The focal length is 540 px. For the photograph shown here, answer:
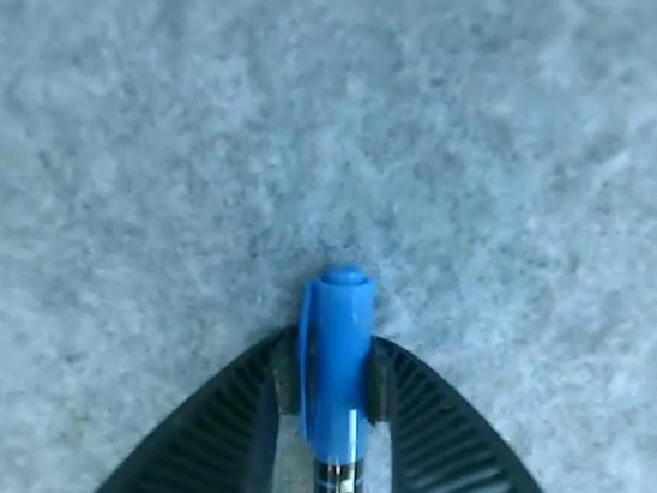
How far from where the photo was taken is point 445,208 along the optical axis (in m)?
0.11

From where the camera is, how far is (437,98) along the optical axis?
0.348 ft

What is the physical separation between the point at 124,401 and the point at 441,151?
0.290ft

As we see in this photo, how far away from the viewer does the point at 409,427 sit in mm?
93

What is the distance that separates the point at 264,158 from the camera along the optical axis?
0.360ft

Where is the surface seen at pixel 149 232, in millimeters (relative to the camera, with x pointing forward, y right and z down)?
(114, -37, -3)

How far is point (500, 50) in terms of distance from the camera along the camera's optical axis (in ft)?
0.34

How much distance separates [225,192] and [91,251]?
0.100ft

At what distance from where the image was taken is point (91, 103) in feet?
0.35

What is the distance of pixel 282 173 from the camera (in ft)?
0.36

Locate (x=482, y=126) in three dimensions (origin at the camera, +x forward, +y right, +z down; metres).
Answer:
(0.107, 0.031, -0.024)

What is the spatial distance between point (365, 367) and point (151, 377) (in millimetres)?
48

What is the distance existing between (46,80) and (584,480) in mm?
147

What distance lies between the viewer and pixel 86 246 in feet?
0.38
